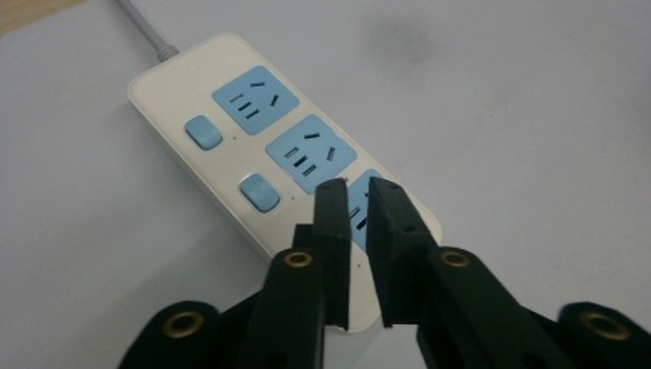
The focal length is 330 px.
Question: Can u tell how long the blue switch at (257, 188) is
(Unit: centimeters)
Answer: About 1.9cm

